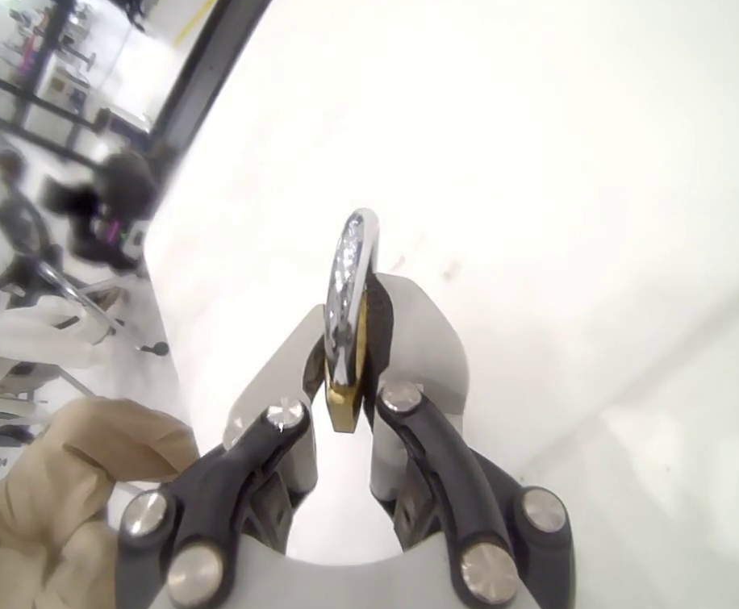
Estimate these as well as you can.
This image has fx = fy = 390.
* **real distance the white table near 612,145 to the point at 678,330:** 7.0 cm
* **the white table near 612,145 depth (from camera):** 14.2 cm
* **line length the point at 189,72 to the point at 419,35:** 117.0 cm
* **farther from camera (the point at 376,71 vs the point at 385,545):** The point at 376,71
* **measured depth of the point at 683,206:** 12.4 cm
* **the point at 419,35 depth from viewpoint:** 22.4 cm
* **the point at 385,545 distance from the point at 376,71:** 26.0 cm
